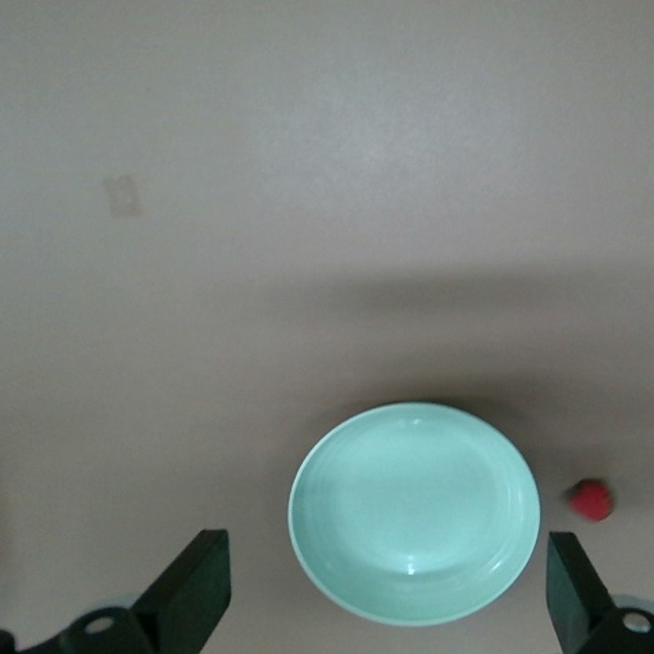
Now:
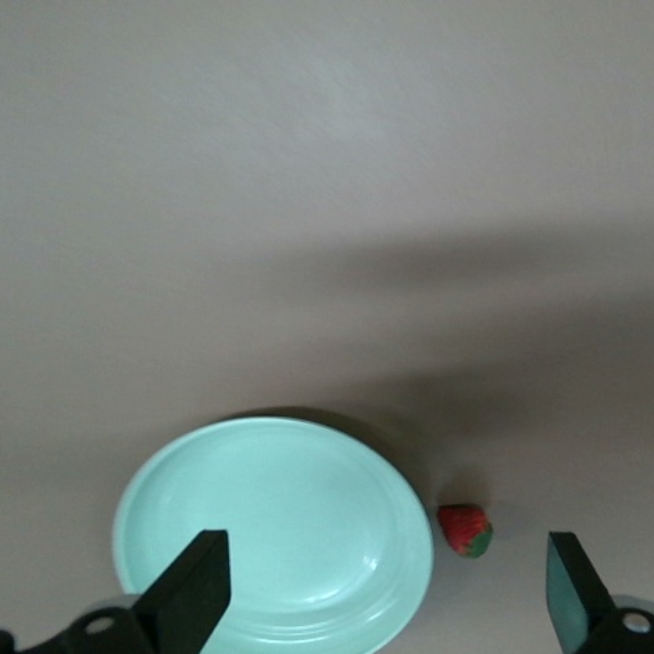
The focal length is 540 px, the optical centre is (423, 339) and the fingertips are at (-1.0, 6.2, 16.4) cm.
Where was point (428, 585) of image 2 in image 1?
[536, 542]
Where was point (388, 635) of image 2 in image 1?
[505, 583]
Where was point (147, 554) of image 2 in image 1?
[309, 531]
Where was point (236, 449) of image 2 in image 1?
[380, 433]
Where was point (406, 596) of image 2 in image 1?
[519, 550]
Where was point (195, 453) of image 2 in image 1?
[347, 438]
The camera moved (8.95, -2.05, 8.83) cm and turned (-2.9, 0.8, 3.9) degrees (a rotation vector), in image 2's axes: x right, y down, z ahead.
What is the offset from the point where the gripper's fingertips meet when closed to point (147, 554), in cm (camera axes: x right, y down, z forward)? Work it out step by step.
Match in image 1: (309, 531)
Lens distortion: small
Without the rotation = (309, 531) rotated by (2.9, -0.8, -3.9) degrees = (315, 509)
Disparity in x = 315 - 147 = 168 px
Pixels from centre = 315 - 423 = -108 px
Depth = (focal length * move right - pixels from centre * move ahead) / disparity = (540 * 8.95 - (-108) * 8.83) / 168 = (4833 - (-953.64)) / 168 = 5786.64 / 168 = 34.4 cm
Right of the camera: about -17.8 cm
Down from the camera: about 13.9 cm
From the fingertips = (right, down, depth) - fingertips = (-17.8, 13.9, 34.4) - (-1.0, 6.2, 16.4) = (-16.8, 7.7, 18.0) cm
Between the fingers? no
